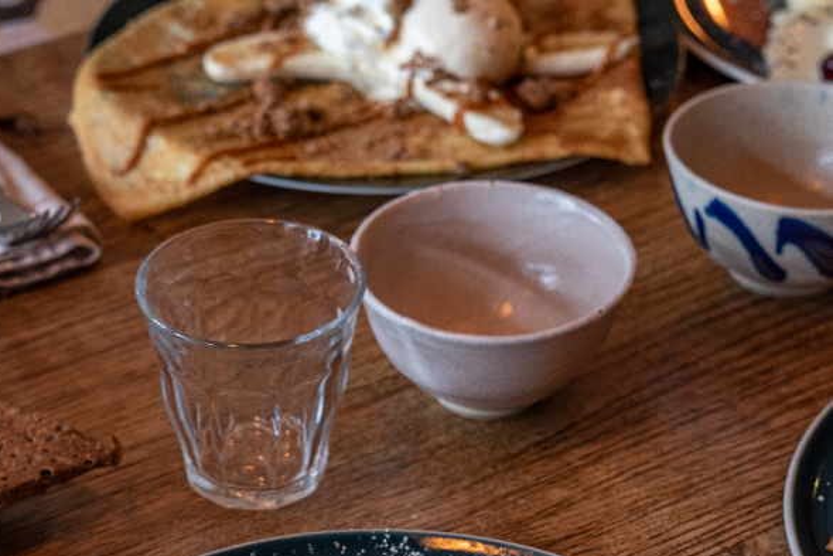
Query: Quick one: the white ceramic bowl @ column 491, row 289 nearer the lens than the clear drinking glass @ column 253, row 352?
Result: No.
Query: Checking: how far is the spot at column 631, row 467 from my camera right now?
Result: 69cm or so.
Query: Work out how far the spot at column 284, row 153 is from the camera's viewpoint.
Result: Around 84cm.
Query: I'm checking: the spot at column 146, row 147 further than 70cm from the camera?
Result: Yes.
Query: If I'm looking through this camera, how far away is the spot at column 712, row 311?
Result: 76cm or so.
